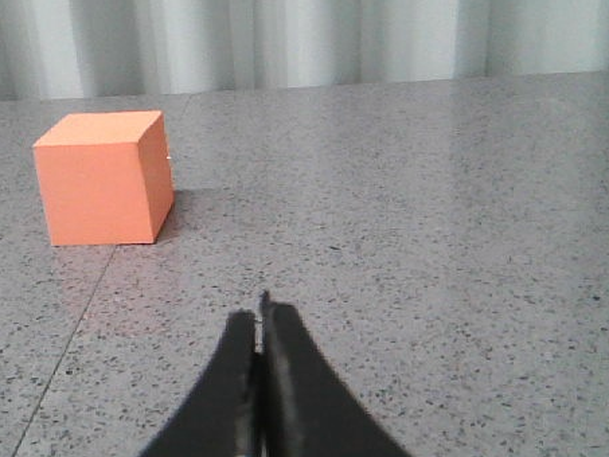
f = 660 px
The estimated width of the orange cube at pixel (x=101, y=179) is 8 centimeters.
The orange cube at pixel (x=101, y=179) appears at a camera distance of 37 centimeters.
